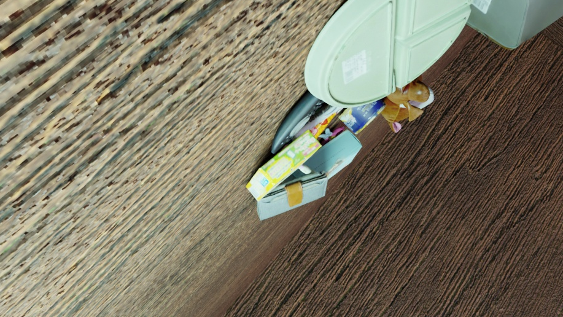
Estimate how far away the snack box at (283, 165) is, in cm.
78.9
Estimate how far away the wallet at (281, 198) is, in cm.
101.5
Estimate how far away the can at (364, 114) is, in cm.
107.1
